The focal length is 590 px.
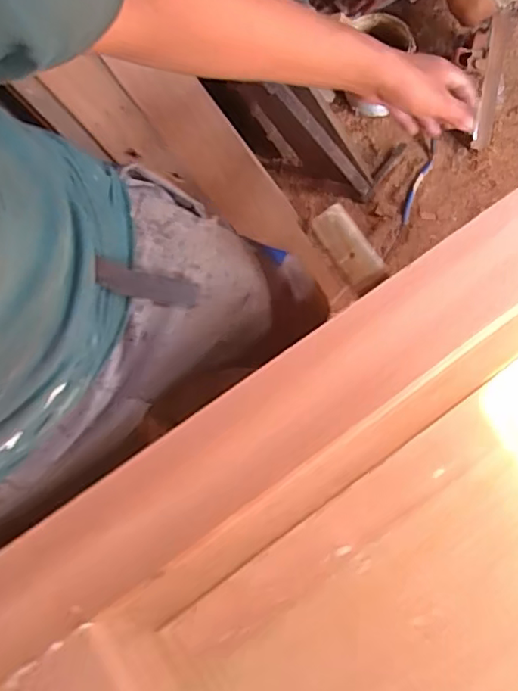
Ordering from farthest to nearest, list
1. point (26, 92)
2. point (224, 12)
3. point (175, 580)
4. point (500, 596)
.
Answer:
point (26, 92), point (175, 580), point (500, 596), point (224, 12)

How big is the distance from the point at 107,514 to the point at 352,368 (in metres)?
0.254

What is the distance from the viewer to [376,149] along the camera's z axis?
140.8 centimetres

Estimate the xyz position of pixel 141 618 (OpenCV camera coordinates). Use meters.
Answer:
(-0.091, 0.224, 0.580)

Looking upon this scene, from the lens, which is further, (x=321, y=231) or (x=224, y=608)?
(x=321, y=231)

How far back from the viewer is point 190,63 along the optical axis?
42.5 cm

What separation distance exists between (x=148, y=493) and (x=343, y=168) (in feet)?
3.034

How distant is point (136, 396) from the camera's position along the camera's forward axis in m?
0.687

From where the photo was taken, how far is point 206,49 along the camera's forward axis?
1.364 feet

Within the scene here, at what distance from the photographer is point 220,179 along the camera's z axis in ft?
3.419

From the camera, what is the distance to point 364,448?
0.566 meters

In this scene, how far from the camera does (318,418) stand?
57.3 centimetres

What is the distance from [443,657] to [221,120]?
0.857 metres

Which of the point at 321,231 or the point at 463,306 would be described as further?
the point at 321,231

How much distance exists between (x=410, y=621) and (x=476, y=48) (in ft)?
4.017

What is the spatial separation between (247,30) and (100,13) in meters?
0.135

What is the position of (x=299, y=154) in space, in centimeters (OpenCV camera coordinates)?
(11.0, -49.1, 142.4)

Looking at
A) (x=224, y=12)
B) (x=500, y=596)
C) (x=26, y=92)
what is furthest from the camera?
(x=26, y=92)

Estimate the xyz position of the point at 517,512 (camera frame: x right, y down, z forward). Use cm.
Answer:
(24.0, 14.5, 54.0)

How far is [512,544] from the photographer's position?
1.753 ft

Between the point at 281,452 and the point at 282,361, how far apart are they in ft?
0.273

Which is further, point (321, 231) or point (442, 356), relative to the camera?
point (321, 231)

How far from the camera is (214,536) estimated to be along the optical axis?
579 mm
